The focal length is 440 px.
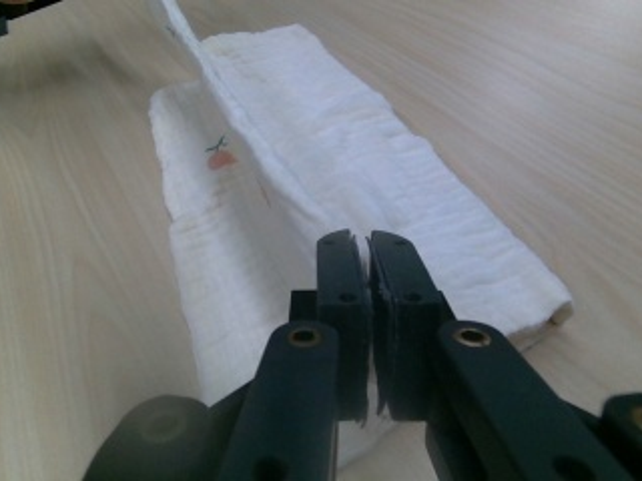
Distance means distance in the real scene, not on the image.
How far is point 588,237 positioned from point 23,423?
256 millimetres

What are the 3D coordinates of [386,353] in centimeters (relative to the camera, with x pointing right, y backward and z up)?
(1.2, -8.2, -2.1)

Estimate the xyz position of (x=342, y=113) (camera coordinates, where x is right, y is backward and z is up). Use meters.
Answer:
(0.013, -0.264, 0.077)

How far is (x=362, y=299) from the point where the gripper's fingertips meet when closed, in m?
0.033

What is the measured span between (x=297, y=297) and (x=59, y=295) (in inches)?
7.11

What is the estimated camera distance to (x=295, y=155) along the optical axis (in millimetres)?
240

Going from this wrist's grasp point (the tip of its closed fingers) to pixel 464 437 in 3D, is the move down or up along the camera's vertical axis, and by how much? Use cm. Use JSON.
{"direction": "down", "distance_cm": 2.3}

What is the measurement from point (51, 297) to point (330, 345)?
0.203 meters

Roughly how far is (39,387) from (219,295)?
3.37 inches

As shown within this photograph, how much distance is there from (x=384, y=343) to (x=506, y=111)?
0.220 metres

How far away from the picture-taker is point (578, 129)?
0.782 ft

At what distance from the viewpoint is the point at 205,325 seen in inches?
7.47

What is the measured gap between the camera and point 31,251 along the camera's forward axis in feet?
0.789

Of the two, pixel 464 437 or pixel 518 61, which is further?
pixel 518 61

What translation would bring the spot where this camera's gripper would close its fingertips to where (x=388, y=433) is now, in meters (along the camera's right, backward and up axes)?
(0.015, -0.044, -0.063)

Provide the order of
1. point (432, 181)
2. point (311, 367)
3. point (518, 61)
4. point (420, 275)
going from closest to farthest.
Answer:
point (311, 367)
point (420, 275)
point (432, 181)
point (518, 61)

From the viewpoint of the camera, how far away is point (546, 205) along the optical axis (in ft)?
0.686

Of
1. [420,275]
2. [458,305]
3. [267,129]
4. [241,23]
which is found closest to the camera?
[420,275]

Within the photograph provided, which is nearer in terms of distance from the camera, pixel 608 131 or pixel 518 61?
pixel 608 131

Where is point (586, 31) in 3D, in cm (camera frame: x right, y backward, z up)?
(18.2, -29.5, 14.4)

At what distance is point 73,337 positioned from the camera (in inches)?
7.92

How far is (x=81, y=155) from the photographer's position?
289 millimetres

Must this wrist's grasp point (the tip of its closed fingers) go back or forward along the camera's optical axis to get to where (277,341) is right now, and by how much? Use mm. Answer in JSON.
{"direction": "back", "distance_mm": 42}

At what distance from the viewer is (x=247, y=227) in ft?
0.737

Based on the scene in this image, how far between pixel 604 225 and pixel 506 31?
0.181 m

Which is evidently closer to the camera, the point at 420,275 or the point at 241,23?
the point at 420,275

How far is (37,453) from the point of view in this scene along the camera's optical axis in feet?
0.558
